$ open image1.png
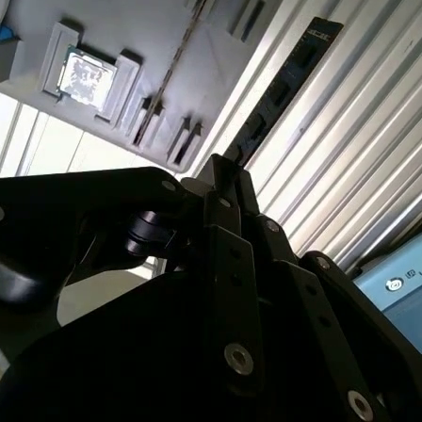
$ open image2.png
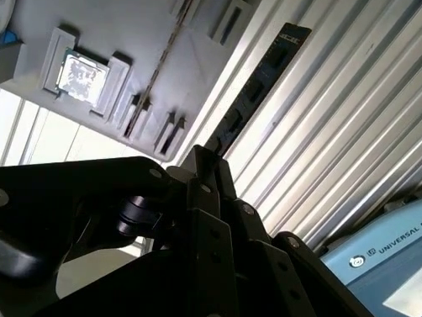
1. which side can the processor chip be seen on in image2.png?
left
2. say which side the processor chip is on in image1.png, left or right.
left
